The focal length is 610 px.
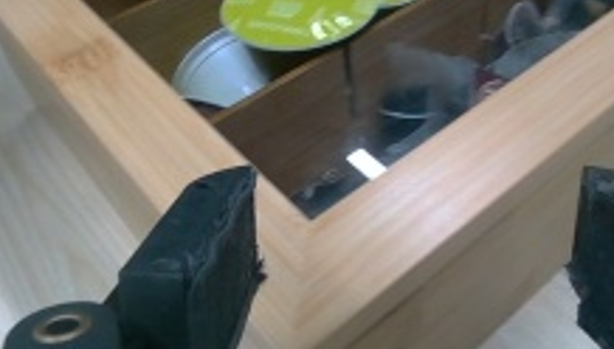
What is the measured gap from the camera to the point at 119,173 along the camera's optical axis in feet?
0.549

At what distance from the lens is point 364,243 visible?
0.132m

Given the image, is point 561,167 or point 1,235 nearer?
point 561,167

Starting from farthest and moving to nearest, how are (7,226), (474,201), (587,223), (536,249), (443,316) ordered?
1. (7,226)
2. (536,249)
3. (443,316)
4. (474,201)
5. (587,223)

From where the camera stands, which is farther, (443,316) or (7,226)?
(7,226)

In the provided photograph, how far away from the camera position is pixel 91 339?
0.065m

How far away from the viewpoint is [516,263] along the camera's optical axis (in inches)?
6.98

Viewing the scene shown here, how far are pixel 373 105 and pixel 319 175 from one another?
0.105ft

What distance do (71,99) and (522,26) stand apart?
0.524 ft

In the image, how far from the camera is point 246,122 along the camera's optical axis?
18.8 cm

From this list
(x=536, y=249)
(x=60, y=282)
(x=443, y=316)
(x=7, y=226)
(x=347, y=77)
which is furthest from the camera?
(x=7, y=226)

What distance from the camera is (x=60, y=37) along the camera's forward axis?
19.4 cm

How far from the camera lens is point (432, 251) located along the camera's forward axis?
0.130m

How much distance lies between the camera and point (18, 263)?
251mm

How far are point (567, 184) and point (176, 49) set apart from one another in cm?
15.2

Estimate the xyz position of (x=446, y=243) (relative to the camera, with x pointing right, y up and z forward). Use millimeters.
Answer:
(31, -15, 133)

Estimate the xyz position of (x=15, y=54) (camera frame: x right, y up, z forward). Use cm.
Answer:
(-10.5, 4.3, 23.1)

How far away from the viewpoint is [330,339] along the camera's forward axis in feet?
0.396

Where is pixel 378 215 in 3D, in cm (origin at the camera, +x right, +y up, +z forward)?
(1.6, -0.9, 13.7)

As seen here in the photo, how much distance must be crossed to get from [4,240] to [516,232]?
20.3 centimetres

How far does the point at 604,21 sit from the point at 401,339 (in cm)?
11.1

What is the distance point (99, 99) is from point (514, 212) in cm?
11.4

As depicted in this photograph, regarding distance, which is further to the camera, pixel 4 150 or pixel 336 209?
pixel 4 150
